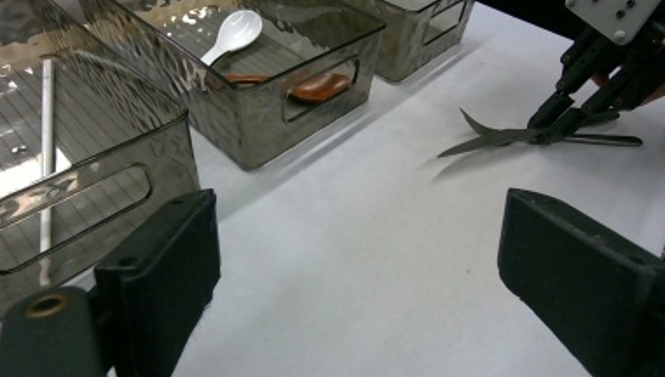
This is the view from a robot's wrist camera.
1. Which sits in front relative to the camera, the surface at 248,304 or the knife at 482,138?
surface at 248,304
2. Tell me which of the surface at 454,16 and the surface at 452,370 sits nearer to the lens.
surface at 452,370
3. Give me the range from the camera to the surface at 109,234. Answer in mm. Leave out the unit.
221
4. What's the range from the camera to the surface at 475,353? Answer in mm. Leave out the unit.
218
5. What's the distance from my viewpoint to the surface at 91,110? Answer in mm. Leave out the unit.
316
6. Taking depth into account, what's the distance between the knife at 482,138 and the surface at 475,353? Answer in mm. Leave out the unit.
197
7. Checking: how far is the surface at 25,266 from my camera right now? Answer in mm. Leave out the unit.
191
